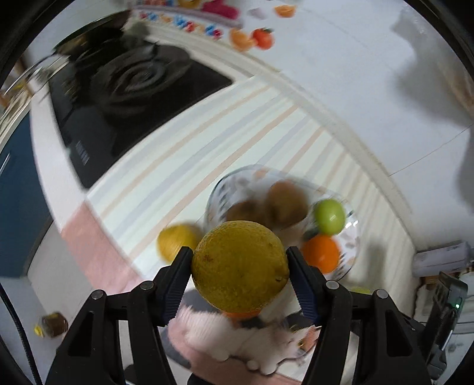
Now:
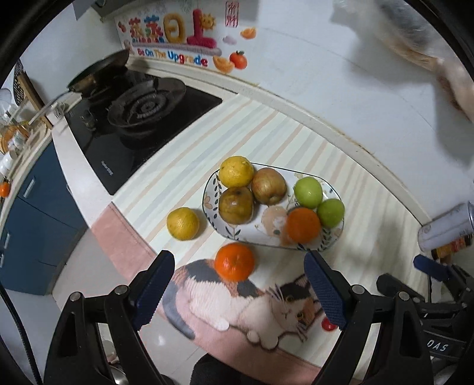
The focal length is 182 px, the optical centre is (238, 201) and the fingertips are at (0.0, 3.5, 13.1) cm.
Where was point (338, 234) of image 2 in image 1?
[352, 263]
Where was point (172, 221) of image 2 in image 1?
[167, 245]
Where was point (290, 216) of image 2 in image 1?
[308, 243]
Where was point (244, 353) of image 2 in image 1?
[241, 379]
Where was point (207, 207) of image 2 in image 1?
[211, 224]
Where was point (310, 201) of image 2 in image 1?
[331, 227]
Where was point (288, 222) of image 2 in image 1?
[303, 248]
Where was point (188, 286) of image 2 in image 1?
[183, 316]
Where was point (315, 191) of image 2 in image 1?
[337, 216]
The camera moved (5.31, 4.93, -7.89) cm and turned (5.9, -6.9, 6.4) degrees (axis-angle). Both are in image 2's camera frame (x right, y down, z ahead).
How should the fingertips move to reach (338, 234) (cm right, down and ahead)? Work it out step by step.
Match in image 1: (352, 263)
Lens distortion: too large to triangulate
Estimated depth ≈ 30.7 cm
Right of the camera ≈ 19.1 cm
Down from the camera ≈ 6.4 cm
Offset = (right, down, depth) − fingertips = (19.1, 6.4, 30.7) − (0.0, 3.5, 13.1) = (19.1, 2.9, 17.6) cm
Between the fingers? no
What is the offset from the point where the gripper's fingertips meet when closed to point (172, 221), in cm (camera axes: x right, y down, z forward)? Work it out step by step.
Match in image 1: (167, 245)
Lens distortion: small
Without the rotation = (167, 245) rotated by (-5.9, 6.9, -6.4) degrees = (196, 270)
Disparity in y = 270 − 221 = 49 px
Pixels from centre = 270 − 201 = 69 px
Depth = (focal length × move down − pixels from centre × move ahead) / disparity = (182 × 4.93 − 69 × (-7.89)) / 49 = (897.26 − (-544.41)) / 49 = 1441.67 / 49 = 29.4 cm
Right of the camera ≈ -11.2 cm
Down from the camera ≈ 3.4 cm
Offset = (right, down, depth) − fingertips = (-11.2, 3.4, 29.4) − (0.0, 3.5, 13.1) = (-11.2, -0.1, 16.3) cm
Between the fingers? no
